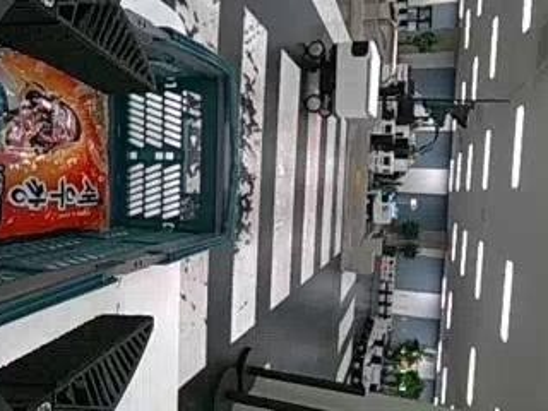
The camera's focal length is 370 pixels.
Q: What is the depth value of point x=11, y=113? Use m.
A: 0.309
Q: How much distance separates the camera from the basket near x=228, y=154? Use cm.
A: 43.5
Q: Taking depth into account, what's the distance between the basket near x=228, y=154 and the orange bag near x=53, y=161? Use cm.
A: 17.2
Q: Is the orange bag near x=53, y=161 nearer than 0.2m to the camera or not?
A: no
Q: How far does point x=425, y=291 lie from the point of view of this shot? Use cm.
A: 1391.4
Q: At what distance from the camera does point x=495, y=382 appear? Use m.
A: 5.774
